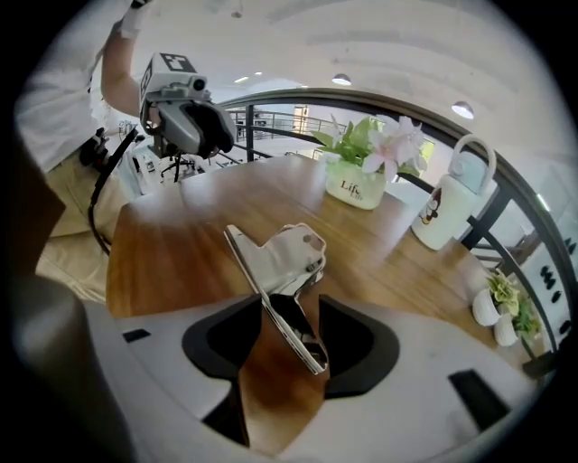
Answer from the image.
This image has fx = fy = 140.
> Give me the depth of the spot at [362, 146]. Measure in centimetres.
20.2 centimetres.
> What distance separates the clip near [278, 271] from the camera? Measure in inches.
5.8 inches.
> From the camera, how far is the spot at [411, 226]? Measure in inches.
9.2 inches.
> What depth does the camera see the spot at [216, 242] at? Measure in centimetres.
16.5 centimetres.
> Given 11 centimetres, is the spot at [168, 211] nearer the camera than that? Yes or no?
No.
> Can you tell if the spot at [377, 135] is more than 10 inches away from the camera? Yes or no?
No.
